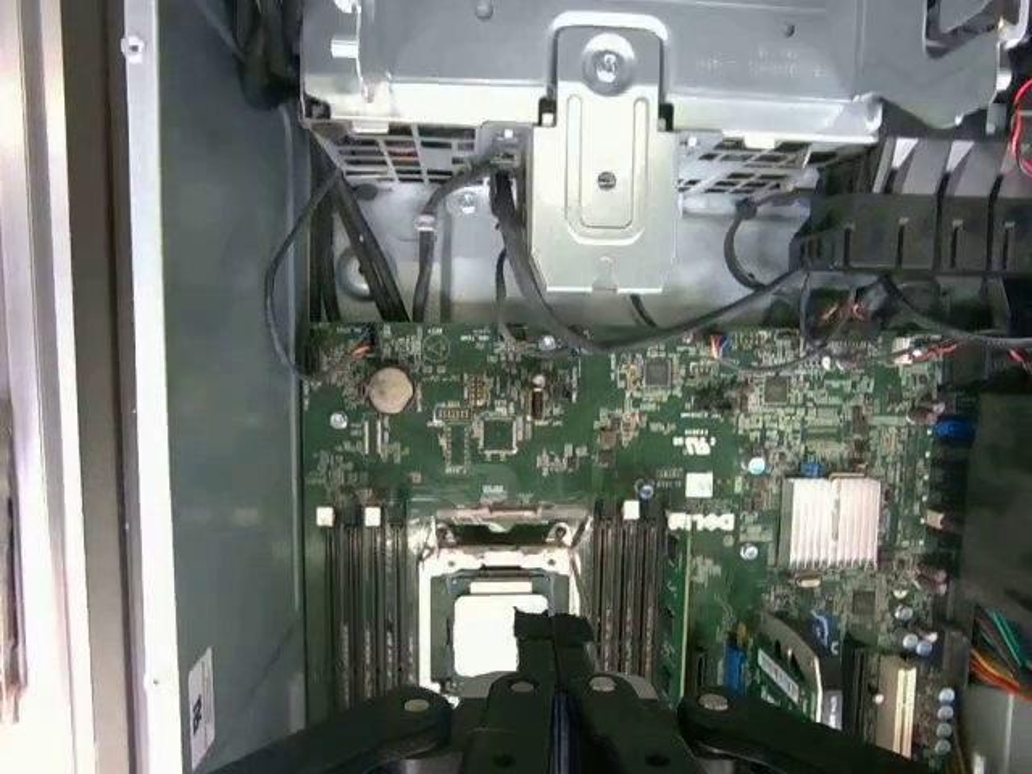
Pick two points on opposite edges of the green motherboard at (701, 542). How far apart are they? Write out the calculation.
Actual size ≈ 30.7 cm
Edges: (304, 535), (925, 546)
Size in the image = √((925 − 304)² + (546 − 535)²) = 621 px
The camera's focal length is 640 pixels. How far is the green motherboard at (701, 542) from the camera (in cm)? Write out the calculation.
Distance = focal length × actual size ÷ size in the image = 640 × 30.7 ÷ 621 = 31.6 cm
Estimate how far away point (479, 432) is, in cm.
29.9
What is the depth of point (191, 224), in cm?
17.5
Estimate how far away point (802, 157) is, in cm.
23.2
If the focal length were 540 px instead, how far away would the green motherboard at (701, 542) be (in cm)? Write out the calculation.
Distance = focal length × actual size ÷ size in the image = 540 × 30.7 ÷ 621 = 26.7 cm
